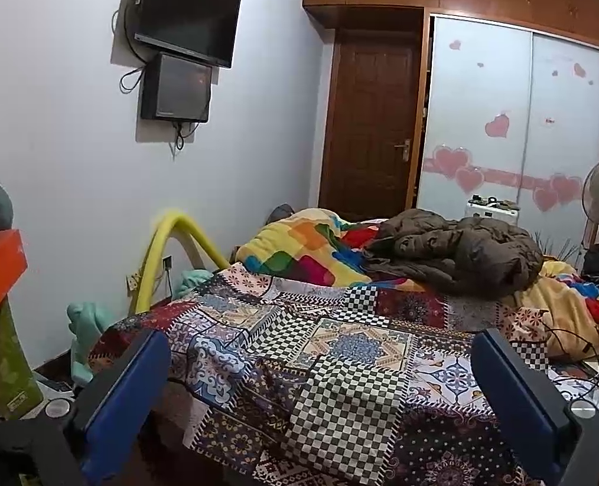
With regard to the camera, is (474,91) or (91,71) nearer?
(91,71)

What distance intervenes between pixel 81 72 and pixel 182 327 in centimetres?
99.0

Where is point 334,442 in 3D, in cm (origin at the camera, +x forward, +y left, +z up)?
(58.5, -5.9, -36.2)

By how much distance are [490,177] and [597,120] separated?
3.409ft

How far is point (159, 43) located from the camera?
4.021 feet

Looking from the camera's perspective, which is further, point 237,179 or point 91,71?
point 237,179

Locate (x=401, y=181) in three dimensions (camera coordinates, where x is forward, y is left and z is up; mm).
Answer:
(3157, -923, 550)

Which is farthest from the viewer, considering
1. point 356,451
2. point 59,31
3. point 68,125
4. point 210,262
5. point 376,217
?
point 376,217

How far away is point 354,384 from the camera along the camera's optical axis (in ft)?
2.15

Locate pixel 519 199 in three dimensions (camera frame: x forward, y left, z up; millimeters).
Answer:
(2293, -1604, 311)

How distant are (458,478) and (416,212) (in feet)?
3.33

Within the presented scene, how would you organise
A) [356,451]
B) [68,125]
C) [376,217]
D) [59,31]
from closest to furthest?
[356,451] < [59,31] < [68,125] < [376,217]

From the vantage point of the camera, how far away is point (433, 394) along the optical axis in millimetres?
622

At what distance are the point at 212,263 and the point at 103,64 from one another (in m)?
1.29

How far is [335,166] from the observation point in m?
3.37

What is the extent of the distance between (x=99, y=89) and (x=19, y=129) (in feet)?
1.21

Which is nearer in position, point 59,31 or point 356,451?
point 356,451

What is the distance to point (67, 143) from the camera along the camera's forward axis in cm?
105.8

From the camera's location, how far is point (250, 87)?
211.4cm

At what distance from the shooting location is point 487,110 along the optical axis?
223.5 cm

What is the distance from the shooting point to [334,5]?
2406mm

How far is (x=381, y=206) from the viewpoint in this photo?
327.8cm

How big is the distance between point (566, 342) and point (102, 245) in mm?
1667
